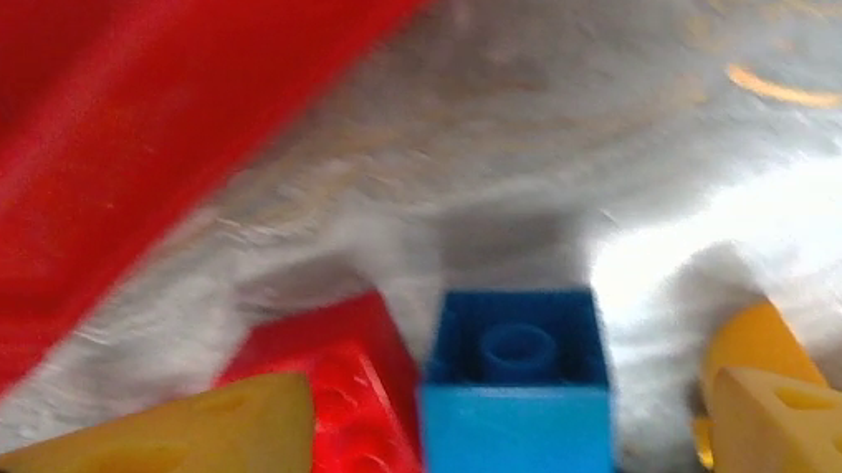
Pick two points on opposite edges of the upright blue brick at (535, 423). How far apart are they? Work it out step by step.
True span ≈ 3.1 cm
Edges: (422, 427), (613, 421)
Span in the image = √((613 - 422)² + (427 - 421)²) = 191 px
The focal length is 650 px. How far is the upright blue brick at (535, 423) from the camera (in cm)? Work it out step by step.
Distance = focal length × true span / span in the image = 650 × 3.1 / 191 = 10.5 cm
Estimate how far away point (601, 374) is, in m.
0.11
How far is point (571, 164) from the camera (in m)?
0.12
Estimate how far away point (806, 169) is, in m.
0.12
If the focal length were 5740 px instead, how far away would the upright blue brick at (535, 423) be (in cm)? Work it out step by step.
Distance = focal length × true span / span in the image = 5740 × 3.1 / 191 = 93.2 cm
